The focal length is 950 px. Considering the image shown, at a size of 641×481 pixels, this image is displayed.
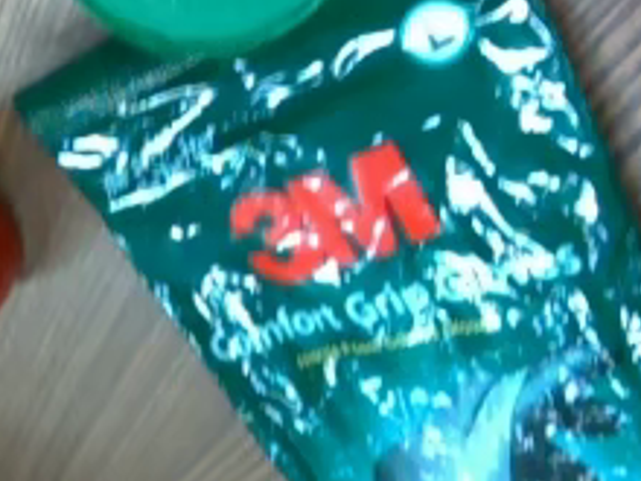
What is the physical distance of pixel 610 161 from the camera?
0.248 m

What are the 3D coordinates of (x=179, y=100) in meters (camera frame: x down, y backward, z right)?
(-0.039, -0.261, -0.039)

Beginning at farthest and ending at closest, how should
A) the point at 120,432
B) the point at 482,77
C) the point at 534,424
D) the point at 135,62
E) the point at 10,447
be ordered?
the point at 10,447 > the point at 120,432 > the point at 534,424 > the point at 135,62 > the point at 482,77

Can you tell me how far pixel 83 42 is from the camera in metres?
0.277

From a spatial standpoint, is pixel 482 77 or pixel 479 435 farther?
pixel 479 435

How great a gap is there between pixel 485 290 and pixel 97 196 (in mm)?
114

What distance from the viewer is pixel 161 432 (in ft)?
1.192

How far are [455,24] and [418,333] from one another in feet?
0.289

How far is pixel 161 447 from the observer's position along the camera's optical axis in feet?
1.206

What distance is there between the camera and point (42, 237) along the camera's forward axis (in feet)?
1.076

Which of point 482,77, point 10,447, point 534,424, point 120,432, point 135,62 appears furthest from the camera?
point 10,447

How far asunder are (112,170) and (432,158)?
9.3cm

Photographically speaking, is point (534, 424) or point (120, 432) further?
point (120, 432)

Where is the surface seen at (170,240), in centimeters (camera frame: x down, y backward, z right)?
(0.0, -28.9, -4.6)

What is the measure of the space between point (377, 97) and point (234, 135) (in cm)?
4.1

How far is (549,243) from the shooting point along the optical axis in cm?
25.3

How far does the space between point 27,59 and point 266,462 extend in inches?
6.61

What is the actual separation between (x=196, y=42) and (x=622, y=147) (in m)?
0.120

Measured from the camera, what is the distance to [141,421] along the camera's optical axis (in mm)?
363

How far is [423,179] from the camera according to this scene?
254mm

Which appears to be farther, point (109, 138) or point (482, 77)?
point (109, 138)

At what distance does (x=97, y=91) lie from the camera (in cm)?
26.6

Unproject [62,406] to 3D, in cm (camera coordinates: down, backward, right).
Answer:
(6.8, -37.6, -10.5)
